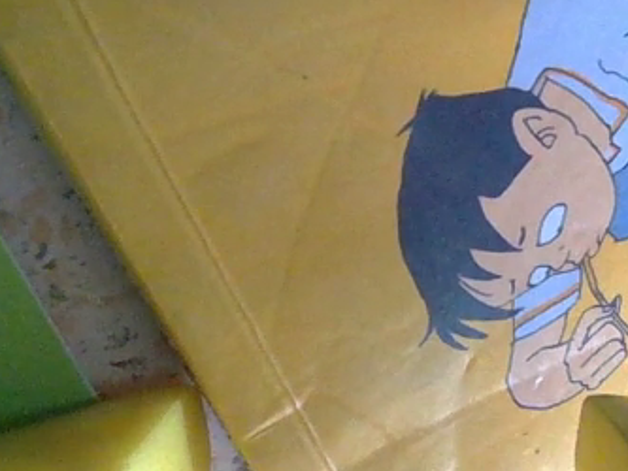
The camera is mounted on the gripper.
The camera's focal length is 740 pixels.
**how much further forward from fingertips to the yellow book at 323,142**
roughly 9 millimetres

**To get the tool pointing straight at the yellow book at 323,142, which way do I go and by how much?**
left: 8 millimetres, up: 36 millimetres

